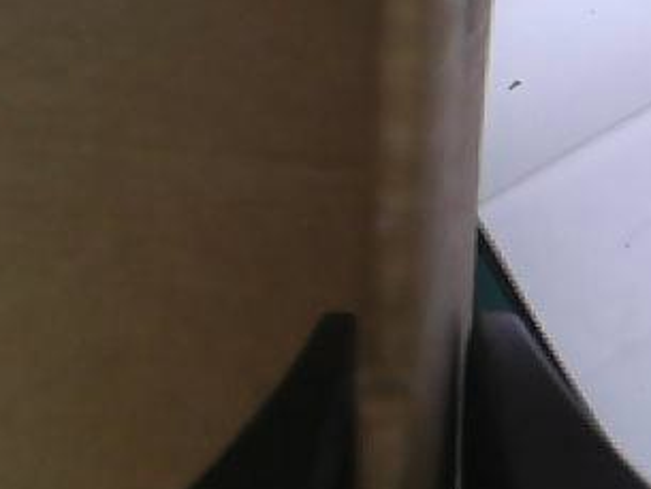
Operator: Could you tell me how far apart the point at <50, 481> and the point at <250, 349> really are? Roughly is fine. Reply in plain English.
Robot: Measured in 3D, the distance from the point at <50, 481> to the point at <250, 349> is 46 millimeters.
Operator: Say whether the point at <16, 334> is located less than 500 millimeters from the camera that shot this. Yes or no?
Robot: yes
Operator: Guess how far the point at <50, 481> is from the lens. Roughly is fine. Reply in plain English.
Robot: The point at <50, 481> lies at roughly 203 millimeters from the camera.
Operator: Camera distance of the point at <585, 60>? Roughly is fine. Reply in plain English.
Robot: From the look of it, the point at <585, 60> is 523 millimeters from the camera.
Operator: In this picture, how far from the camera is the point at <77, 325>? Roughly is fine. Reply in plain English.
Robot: The point at <77, 325> lies at roughly 193 millimeters from the camera.
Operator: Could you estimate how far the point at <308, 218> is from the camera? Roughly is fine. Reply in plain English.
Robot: Measured from the camera, the point at <308, 218> is 180 millimeters away.
